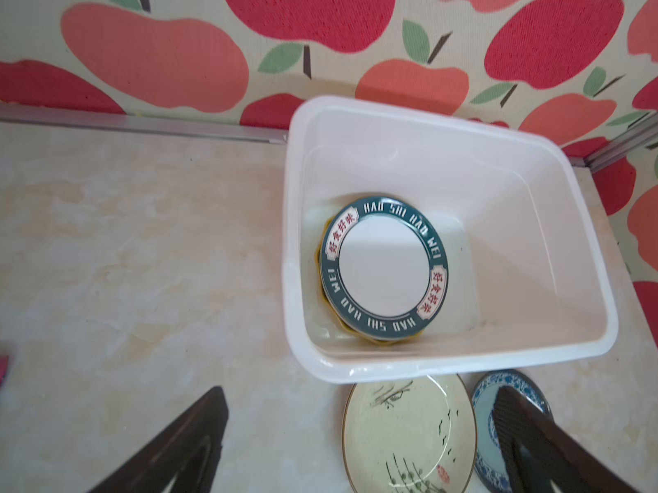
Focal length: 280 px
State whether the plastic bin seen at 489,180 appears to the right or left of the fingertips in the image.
right
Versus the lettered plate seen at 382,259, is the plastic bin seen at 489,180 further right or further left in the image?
right
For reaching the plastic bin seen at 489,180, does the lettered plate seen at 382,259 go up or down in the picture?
up
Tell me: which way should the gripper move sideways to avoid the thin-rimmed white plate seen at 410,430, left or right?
left
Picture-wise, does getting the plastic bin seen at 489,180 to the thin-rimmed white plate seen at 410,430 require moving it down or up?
down
